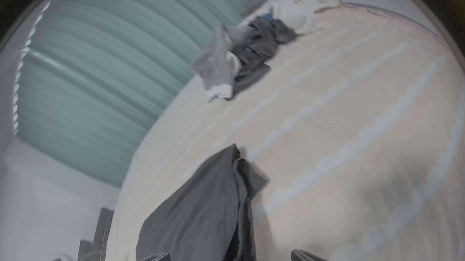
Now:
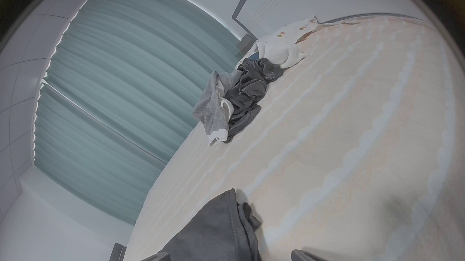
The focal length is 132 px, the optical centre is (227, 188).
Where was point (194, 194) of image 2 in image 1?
[190, 153]
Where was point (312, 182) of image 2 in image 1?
[327, 148]
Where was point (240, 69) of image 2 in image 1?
[251, 25]
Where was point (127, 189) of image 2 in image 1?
[112, 151]
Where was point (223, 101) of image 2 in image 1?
[229, 54]
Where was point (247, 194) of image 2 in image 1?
[255, 154]
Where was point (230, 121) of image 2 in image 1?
[236, 77]
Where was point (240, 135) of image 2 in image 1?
[245, 93]
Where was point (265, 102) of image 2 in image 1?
[276, 64]
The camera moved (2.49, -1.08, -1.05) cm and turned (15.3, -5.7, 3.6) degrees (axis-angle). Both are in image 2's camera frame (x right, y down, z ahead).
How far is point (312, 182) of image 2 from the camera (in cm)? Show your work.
Match in image 1: (327, 148)
Lens distortion: too large to triangulate
Estimated depth ≈ 11.8 cm
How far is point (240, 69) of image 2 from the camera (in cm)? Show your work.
Match in image 1: (251, 25)
Lens distortion: too large to triangulate
Estimated depth ≈ 32.5 cm
